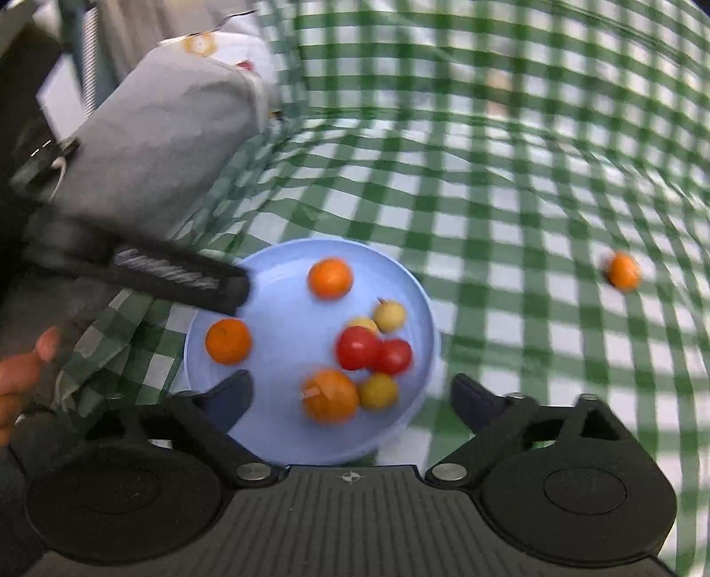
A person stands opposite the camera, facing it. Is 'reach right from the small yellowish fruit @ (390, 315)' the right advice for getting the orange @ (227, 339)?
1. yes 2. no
1.
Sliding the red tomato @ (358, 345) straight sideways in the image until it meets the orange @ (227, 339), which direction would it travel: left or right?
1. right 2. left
2.
